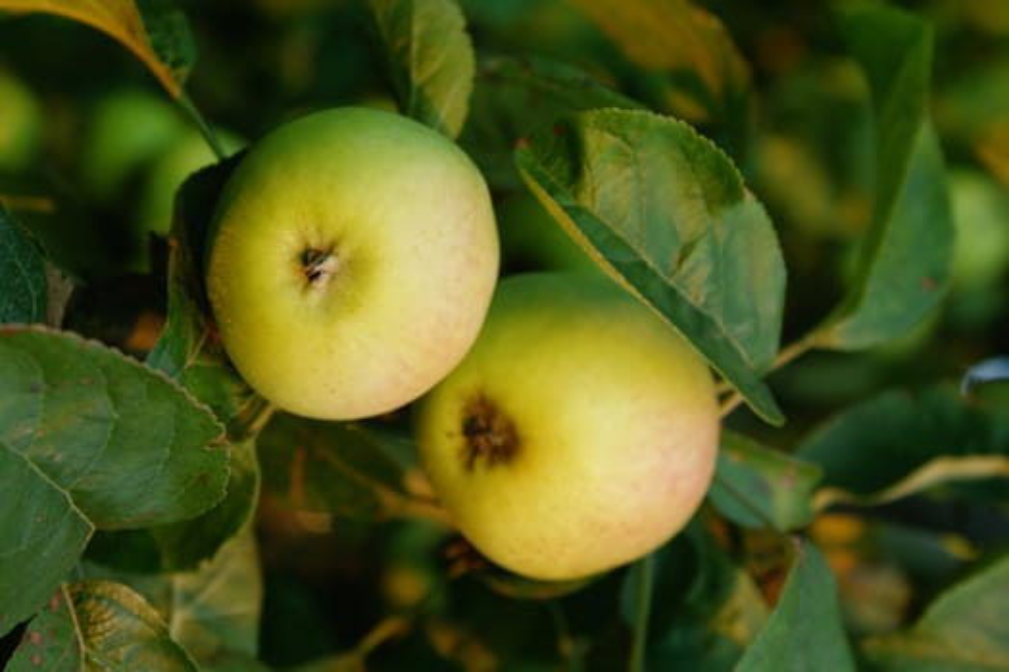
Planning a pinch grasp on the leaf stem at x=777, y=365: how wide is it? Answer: 0.002m
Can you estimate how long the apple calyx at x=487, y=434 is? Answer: 0.016m
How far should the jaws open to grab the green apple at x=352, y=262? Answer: 0.061m
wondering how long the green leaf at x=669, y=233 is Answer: 0.078m
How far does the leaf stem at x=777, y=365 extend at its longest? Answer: 0.031m
